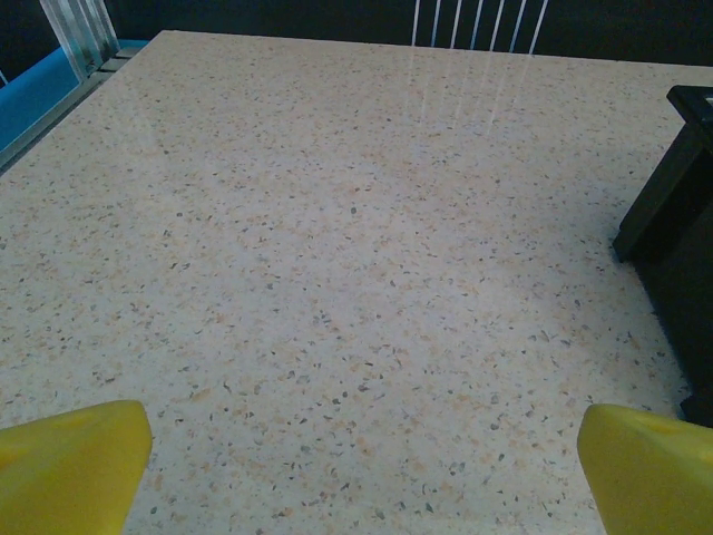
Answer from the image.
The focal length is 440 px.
alignment offset from the gripper's centerline to the black bin at x=680, y=223 (cm; use signs: + is right and up): [14.0, 0.4]
